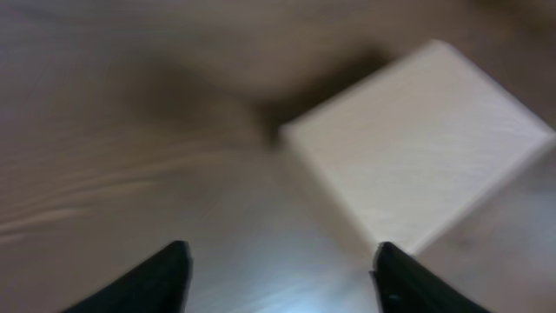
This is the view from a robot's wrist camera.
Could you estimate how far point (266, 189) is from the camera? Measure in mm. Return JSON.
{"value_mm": 336}
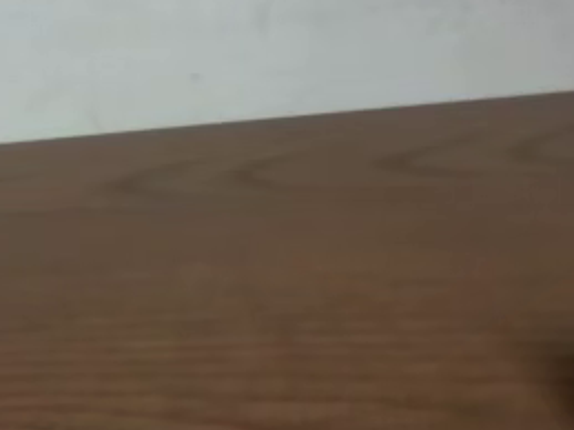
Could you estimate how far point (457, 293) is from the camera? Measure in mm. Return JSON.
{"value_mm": 414}
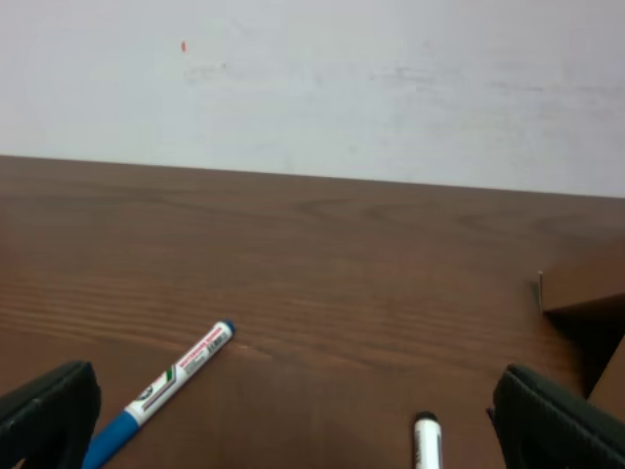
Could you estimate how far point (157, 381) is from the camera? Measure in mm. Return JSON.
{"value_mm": 280}
